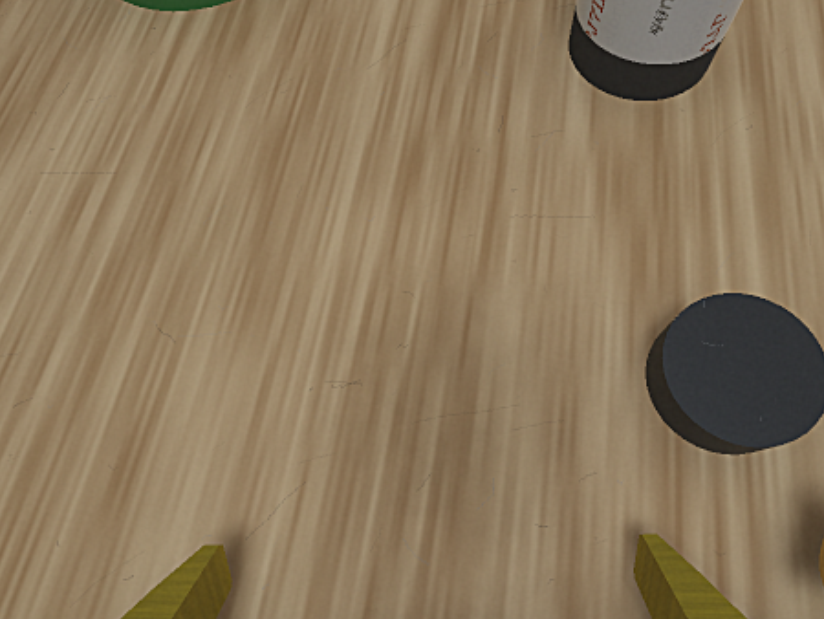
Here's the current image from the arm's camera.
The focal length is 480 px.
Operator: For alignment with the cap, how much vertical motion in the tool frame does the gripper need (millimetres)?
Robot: up by 41
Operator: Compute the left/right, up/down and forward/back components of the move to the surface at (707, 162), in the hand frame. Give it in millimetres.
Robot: right by 94, up by 94, forward by 85
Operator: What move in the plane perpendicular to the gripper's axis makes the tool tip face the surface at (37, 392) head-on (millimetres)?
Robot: left by 123, up by 27
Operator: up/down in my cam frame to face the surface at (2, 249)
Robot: up
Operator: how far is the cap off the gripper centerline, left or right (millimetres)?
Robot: right by 82
